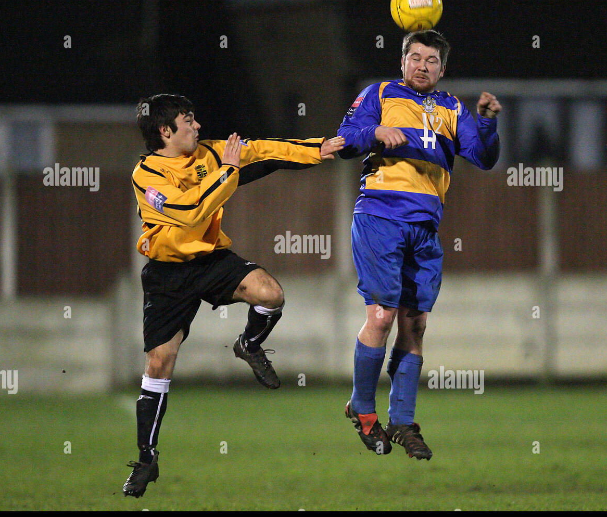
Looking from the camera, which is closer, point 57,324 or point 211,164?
point 211,164

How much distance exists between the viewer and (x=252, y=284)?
11.8 m

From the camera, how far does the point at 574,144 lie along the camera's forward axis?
45.4 metres

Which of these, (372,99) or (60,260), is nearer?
(372,99)

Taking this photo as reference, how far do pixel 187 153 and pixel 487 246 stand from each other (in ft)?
75.4

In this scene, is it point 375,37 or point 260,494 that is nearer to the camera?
point 260,494

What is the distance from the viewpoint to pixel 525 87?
43.7 metres

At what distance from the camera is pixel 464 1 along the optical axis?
31820 mm

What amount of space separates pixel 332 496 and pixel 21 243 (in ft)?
60.2

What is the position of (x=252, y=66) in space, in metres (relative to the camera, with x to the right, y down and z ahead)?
(-1.15, -4.33, 46.43)

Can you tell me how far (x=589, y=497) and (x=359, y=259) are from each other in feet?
19.1

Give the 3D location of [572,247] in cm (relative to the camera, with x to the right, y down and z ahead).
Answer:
(456, -19, 3485)

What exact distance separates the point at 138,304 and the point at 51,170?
408 centimetres

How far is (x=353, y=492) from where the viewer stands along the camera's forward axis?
1819 cm

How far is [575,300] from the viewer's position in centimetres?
3272

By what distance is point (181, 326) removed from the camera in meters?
11.8

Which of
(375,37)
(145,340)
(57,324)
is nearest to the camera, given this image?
(145,340)

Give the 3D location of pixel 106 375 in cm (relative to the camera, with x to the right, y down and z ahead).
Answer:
(-305, 182, 3199)

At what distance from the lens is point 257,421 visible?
88.8 feet

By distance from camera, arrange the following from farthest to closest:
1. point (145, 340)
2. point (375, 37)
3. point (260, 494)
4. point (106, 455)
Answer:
point (375, 37) > point (106, 455) > point (260, 494) > point (145, 340)

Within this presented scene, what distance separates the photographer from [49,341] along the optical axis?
104ft

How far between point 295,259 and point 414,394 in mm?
21822

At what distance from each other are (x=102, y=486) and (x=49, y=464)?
268 cm
